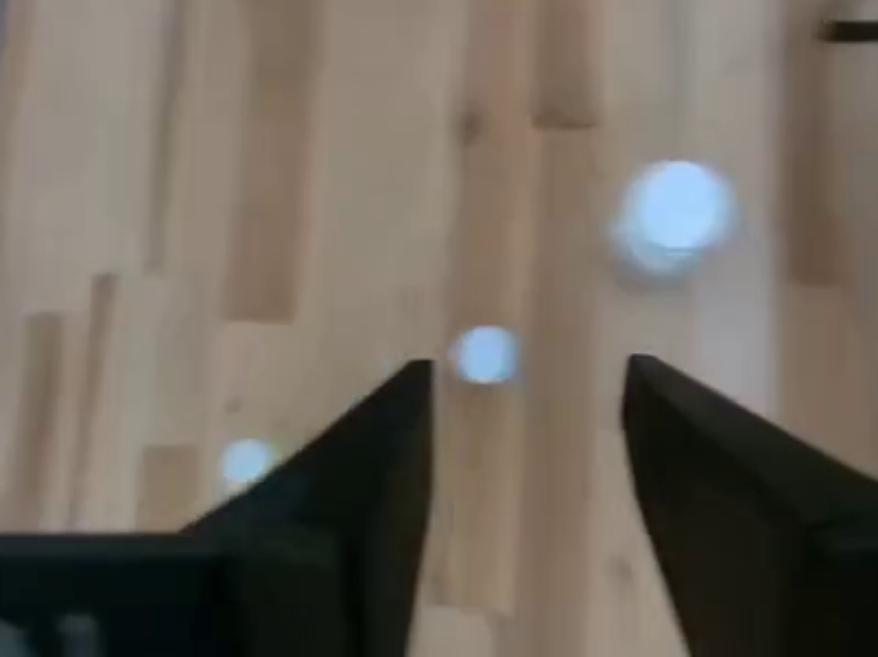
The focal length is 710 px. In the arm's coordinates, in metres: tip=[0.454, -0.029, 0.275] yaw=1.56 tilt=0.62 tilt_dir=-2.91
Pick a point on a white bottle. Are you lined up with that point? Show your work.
White bottle: pixel (675, 217)
Spot straight below the gripper: (575, 427)
Gap right in the picture ≈ 0.047 m
Gap up in the picture ≈ 0.087 m
Picture right, in the arm's axes = (cos(yaw), sin(yaw)) = (cos(1.56), sin(1.56)) = (0.011, 1.000)
Picture up, in the arm's axes = (-sin(yaw), cos(yaw)) = (-1.000, 0.011)
Move = gap right × picture right + gap up × picture up = 0.047 × (0.011, 1.000) + 0.087 × (-1.000, 0.011) = (-0.086, 0.048) m
Target = tip + move = (0.454, -0.029) + (-0.086, 0.048) = (0.368, 0.019) m
Length of the move = √((-0.086)² + 0.048²) = 0.098 m
Lined up (within 0.02 m)? 0.098 ≥ 0.02, so no
